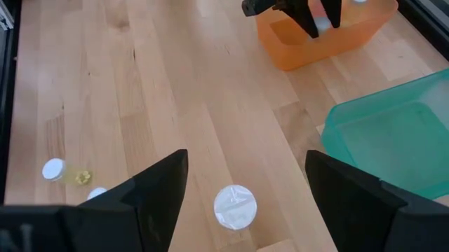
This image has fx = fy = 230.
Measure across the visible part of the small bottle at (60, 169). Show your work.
Physical span ~ 6.6 cm
Endpoints: (43, 167), (91, 175)
Span in pixels = sqrt((91 - 43)**2 + (175 - 167)**2) = 49 px
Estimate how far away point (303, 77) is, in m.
0.379
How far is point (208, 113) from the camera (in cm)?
36.7
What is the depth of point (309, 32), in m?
0.331
